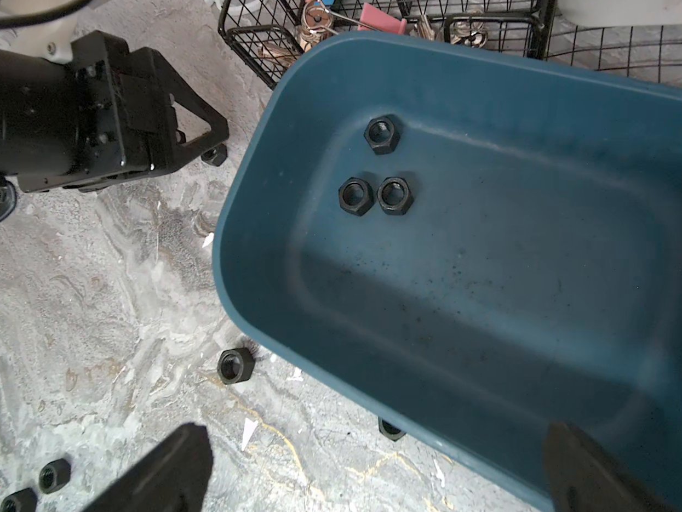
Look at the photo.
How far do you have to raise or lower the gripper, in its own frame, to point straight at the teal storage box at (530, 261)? Down 2.2 cm
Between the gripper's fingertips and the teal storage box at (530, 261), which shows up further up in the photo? The teal storage box at (530, 261)
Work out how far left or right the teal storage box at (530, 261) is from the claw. Right 8.6 cm
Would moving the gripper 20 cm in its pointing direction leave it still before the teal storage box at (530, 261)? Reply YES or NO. NO
